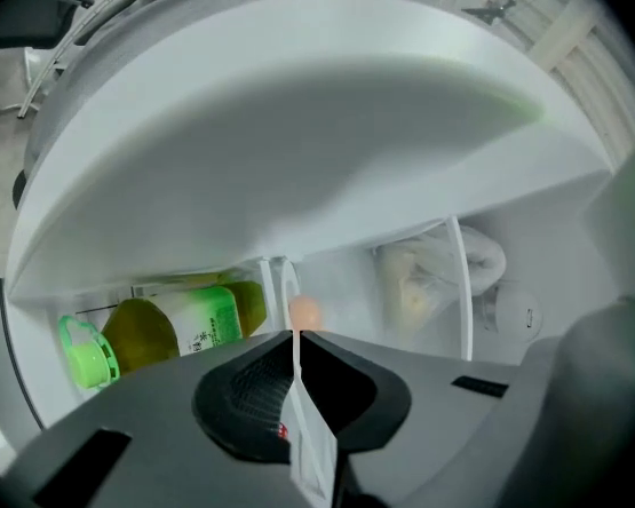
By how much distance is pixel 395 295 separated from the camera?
37.5 centimetres

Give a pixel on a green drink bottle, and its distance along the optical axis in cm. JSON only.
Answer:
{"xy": [163, 331], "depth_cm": 9.3}

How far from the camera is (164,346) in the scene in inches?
3.53

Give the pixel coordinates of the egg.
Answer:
[304, 311]

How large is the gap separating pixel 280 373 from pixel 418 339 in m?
0.474

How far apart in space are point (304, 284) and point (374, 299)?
190mm

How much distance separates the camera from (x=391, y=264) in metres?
0.370

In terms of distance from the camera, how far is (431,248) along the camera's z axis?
0.937 feet

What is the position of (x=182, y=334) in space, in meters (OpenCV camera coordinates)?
(-0.102, 0.064, 0.104)

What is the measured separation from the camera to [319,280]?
44.2cm

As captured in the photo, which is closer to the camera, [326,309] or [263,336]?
[263,336]

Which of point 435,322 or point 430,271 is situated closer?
point 430,271

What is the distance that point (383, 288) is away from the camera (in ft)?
1.399

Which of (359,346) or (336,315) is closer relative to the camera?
(359,346)

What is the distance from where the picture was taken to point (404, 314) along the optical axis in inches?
13.92

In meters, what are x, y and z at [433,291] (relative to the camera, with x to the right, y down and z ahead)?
(0.237, 0.077, 0.323)

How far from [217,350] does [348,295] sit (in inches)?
15.77

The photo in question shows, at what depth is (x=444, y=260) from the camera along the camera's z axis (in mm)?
277

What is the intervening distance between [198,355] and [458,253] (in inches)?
9.29
